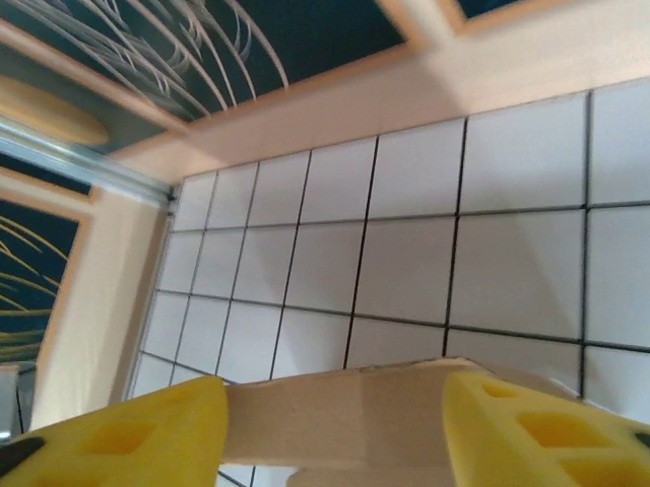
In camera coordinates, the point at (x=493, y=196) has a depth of 0.345 meters.
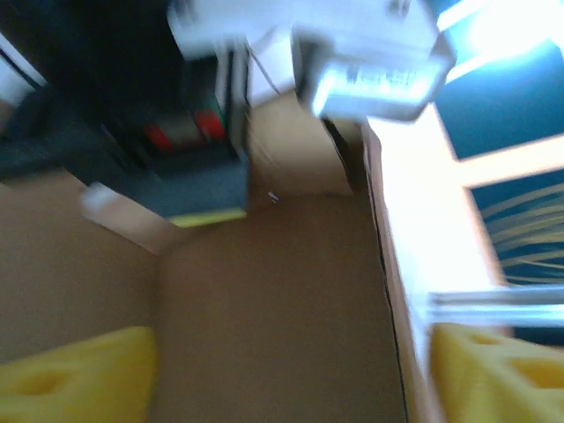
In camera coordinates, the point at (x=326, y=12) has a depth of 0.089 meters.
